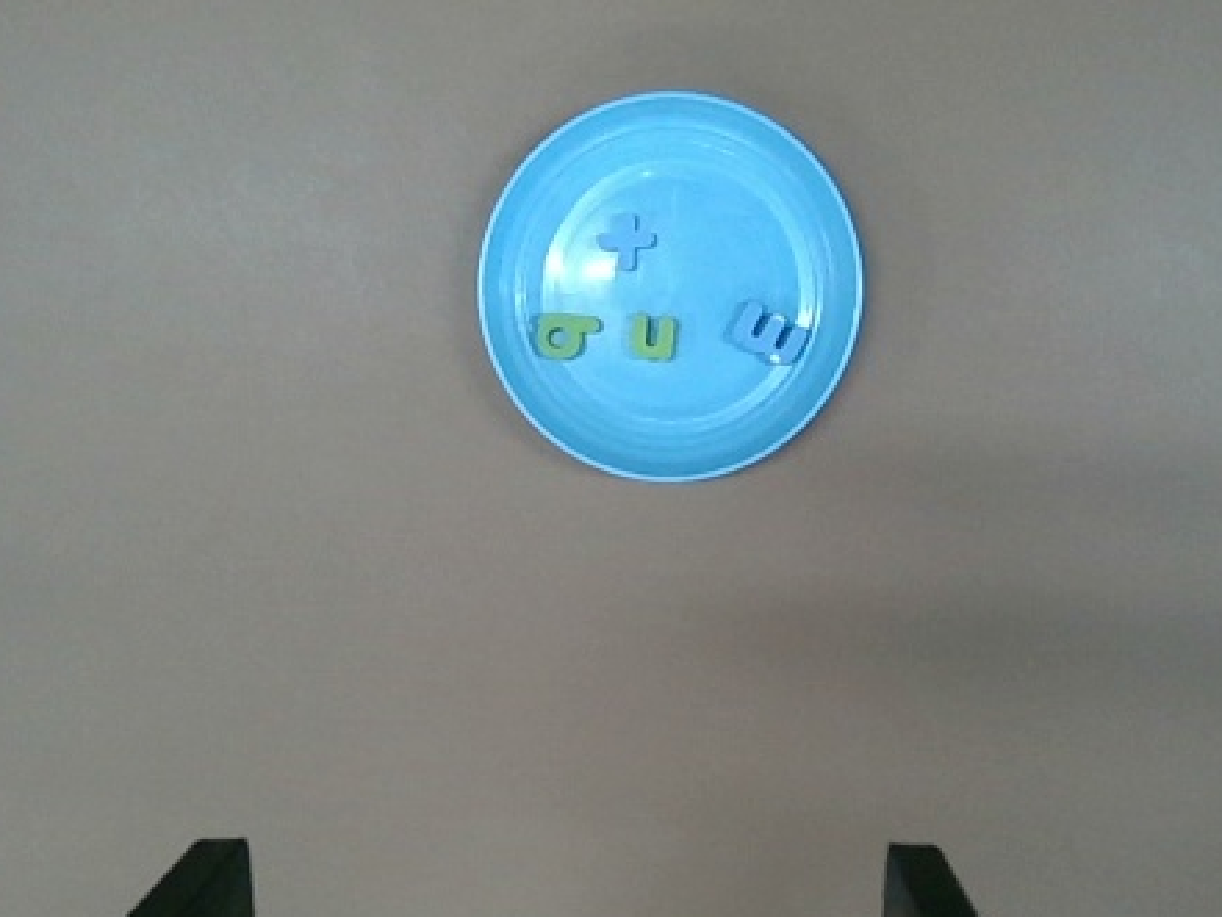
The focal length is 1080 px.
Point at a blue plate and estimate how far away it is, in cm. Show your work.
Pixel: (671, 250)
Edges: (534, 423), (809, 149)
Size in pixels = √((809 - 534)² + (423 - 149)²) = 388 px
Real size ≈ 20.0 cm
Distance from the camera = focal length · real size / size in pixels = 1080 · 20.0 / 388 = 55.7 cm
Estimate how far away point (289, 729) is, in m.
0.627
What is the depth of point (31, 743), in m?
0.632
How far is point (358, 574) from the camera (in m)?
0.611
